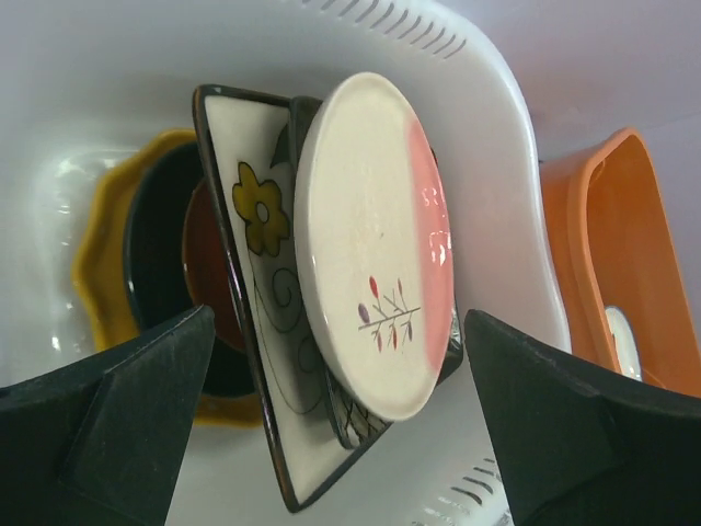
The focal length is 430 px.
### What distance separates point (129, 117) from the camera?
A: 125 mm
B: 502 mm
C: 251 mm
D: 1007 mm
C

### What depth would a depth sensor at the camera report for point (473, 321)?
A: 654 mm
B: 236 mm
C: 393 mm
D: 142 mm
D

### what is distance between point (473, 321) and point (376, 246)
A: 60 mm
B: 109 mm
B

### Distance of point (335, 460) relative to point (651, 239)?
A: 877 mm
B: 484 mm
B

